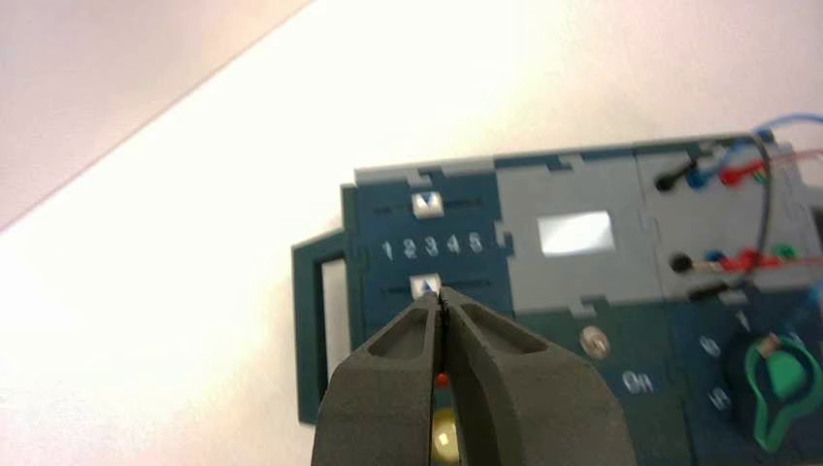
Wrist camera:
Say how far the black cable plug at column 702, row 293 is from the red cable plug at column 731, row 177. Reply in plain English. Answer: Measured point to point, the black cable plug at column 702, row 293 and the red cable plug at column 731, row 177 are 83 mm apart.
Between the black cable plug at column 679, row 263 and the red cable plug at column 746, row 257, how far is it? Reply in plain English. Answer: Straight-line distance, the red cable plug at column 746, row 257 to the black cable plug at column 679, row 263: 42 mm.
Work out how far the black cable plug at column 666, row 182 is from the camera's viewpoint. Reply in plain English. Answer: The camera is separated from the black cable plug at column 666, row 182 by 282 mm.
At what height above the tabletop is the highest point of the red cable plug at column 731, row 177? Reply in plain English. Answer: Measured up from the tabletop, the highest point of the red cable plug at column 731, row 177 is at 98 mm.
